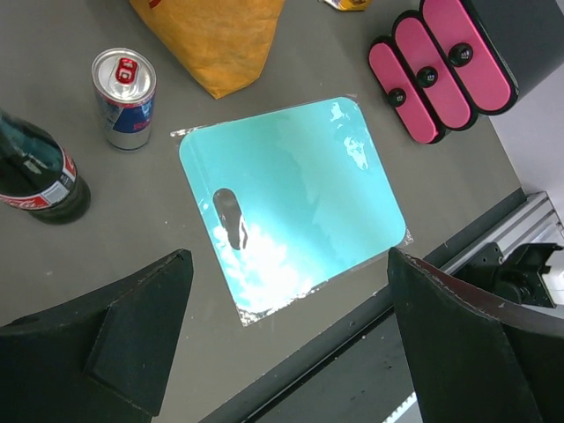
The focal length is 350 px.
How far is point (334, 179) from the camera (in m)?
0.52
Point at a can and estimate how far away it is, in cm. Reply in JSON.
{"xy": [124, 77], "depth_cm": 29.8}
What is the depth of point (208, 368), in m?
0.41
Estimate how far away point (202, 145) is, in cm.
45.1
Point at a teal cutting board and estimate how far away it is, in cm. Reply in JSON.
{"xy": [291, 185], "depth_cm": 49.2}
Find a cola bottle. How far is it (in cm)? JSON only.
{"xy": [41, 184], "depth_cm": 24.6}
